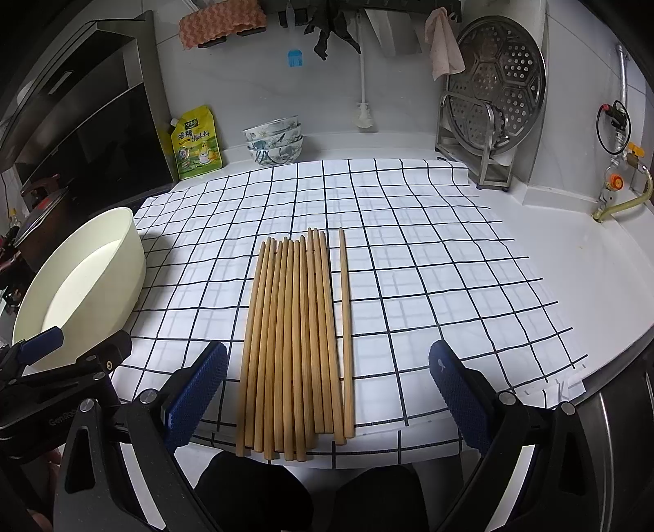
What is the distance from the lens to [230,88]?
1.377 feet

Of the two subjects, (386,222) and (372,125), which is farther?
(372,125)

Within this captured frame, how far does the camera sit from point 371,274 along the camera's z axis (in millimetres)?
256

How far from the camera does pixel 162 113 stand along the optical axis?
403mm

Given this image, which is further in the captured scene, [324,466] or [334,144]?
[334,144]

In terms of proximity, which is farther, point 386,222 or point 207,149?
point 207,149

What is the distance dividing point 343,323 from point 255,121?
0.52 meters

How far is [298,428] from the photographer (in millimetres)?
154

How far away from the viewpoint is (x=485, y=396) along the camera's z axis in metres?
0.06

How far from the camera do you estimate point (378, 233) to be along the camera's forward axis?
0.995ft

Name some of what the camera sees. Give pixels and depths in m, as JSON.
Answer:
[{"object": "checked cloth", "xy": [409, 246], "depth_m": 0.283}, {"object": "wooden chopsticks", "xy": [294, 344], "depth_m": 0.201}]

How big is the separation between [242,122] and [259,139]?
15.8 centimetres

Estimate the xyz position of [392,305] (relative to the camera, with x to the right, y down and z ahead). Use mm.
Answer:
(60, 24, 228)

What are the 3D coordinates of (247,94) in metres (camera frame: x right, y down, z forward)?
(-0.184, -0.421, 0.436)

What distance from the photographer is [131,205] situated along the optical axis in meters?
0.49

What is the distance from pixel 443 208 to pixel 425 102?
337mm

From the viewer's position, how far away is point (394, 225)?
1.024 ft

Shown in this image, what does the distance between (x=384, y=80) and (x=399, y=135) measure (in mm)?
143
